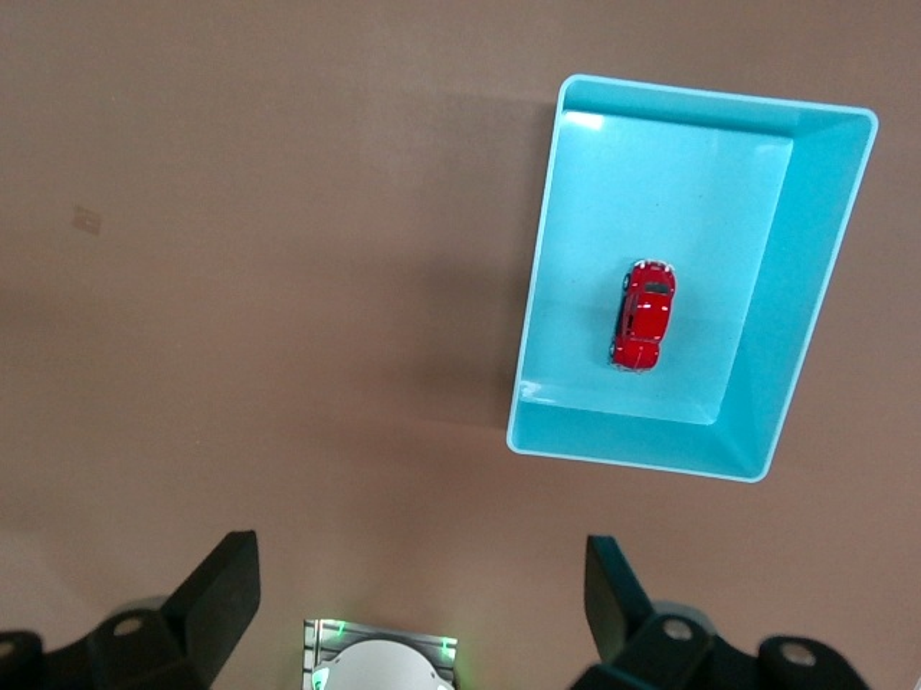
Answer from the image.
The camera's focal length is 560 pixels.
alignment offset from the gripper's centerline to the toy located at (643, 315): right: 0.185m, up: 0.047m
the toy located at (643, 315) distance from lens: 0.527m
